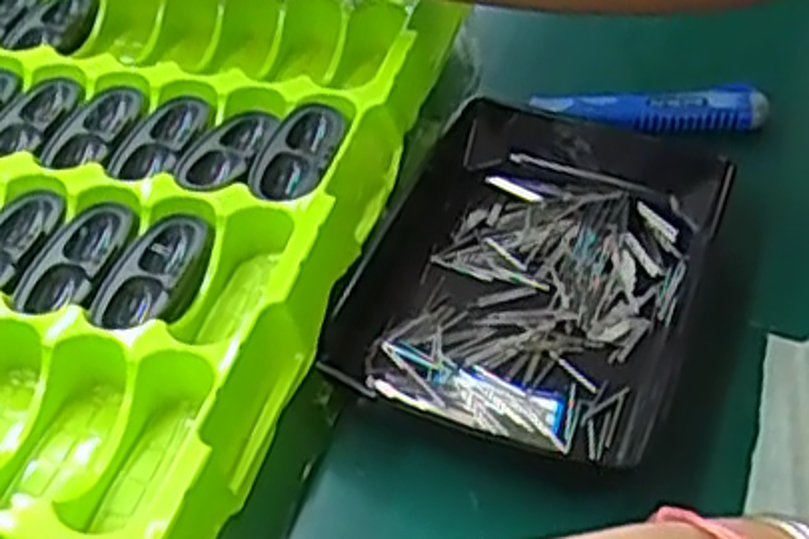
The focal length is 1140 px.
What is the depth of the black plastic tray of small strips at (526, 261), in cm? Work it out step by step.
Edges: (351, 271), (679, 372)
True size ≈ 13.8 cm
Apparent size = sqrt((679 - 351)^2 + (372 - 271)^2) = 343 px
Distance from the camera = focal length * true size / apparent size = 1140 * 13.8 / 343 = 45.9 cm
